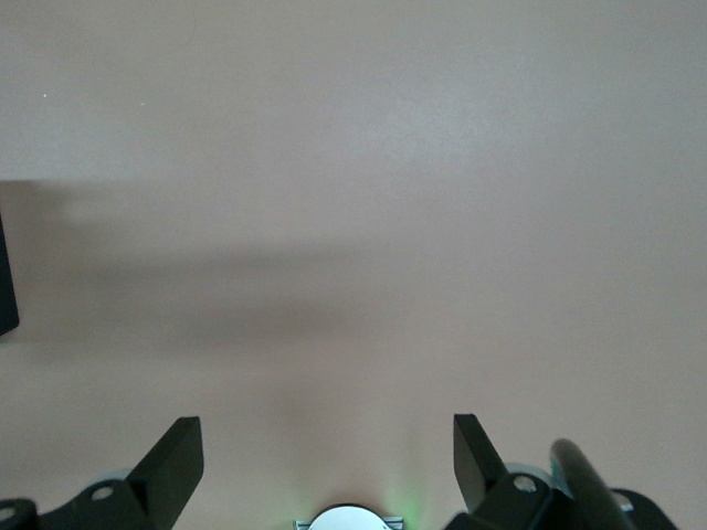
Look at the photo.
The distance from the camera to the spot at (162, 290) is 65.5 centimetres.
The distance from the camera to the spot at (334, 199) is 62.1 centimetres.
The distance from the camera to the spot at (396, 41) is 57.5 centimetres.
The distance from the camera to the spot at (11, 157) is 61.9 centimetres.
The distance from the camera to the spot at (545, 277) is 63.5 centimetres.
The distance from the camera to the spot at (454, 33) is 57.1 centimetres.
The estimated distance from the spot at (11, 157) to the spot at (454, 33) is 65.6 centimetres.
